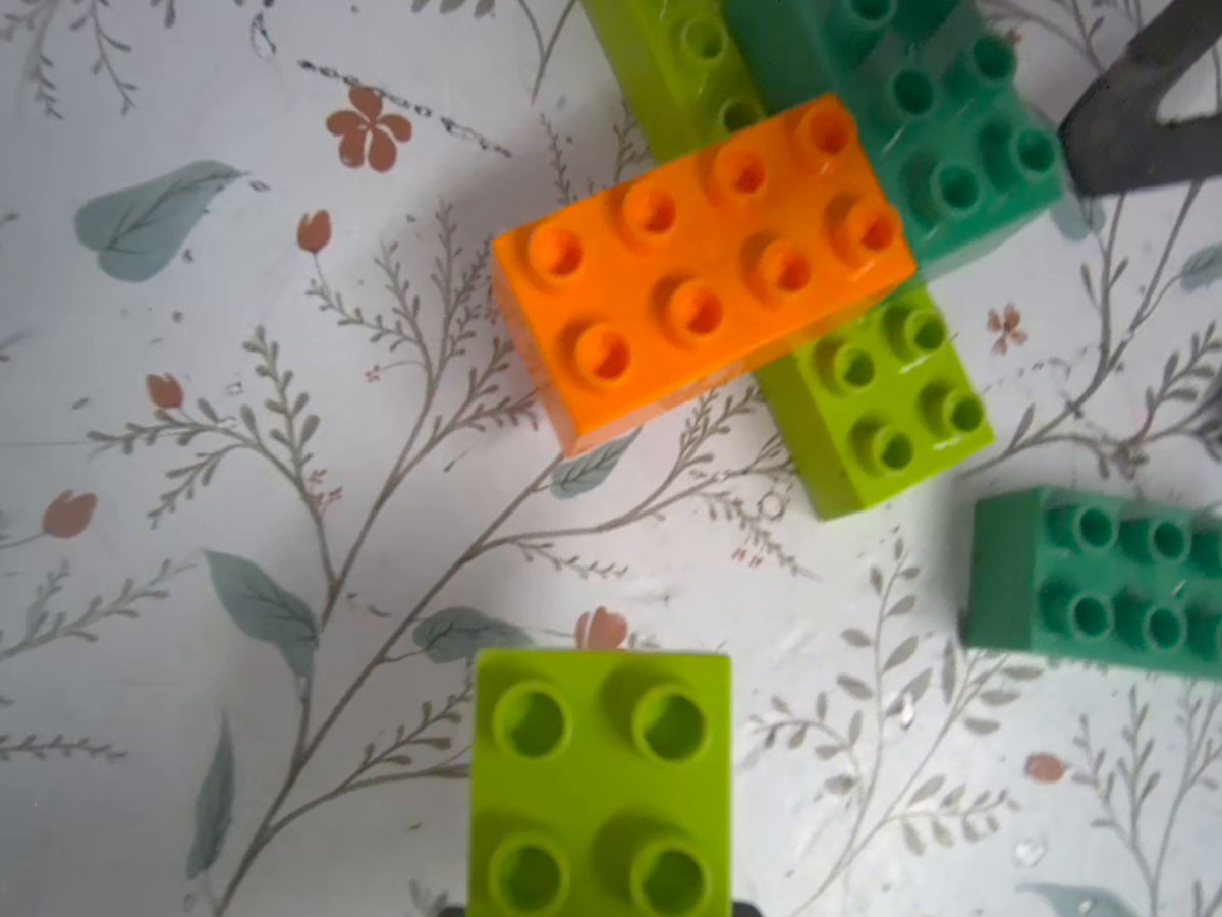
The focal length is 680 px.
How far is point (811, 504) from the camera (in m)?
0.143
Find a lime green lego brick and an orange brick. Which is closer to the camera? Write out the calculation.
Lime green lego brick: pixel (602, 908), depth ≈ 7.6 cm
Orange brick: pixel (676, 280), depth ≈ 11.3 cm
Compare the depths: 7.6 < 11.3
Closer: lime green lego brick
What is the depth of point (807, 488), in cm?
14.2
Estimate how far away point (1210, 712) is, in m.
0.152
